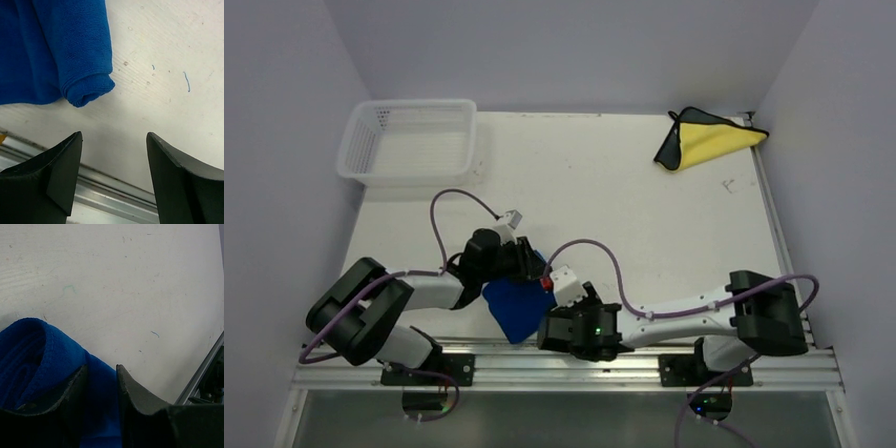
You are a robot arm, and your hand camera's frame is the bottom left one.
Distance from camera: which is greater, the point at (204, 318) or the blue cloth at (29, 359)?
The point at (204, 318)
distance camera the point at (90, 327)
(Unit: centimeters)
About 18.5 cm
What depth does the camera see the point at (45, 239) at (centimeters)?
About 15.2 cm
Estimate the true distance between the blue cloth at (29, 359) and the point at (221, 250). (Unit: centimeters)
About 61.9 cm
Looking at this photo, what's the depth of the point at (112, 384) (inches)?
About 6.1 in
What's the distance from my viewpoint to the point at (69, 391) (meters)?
About 0.091 m
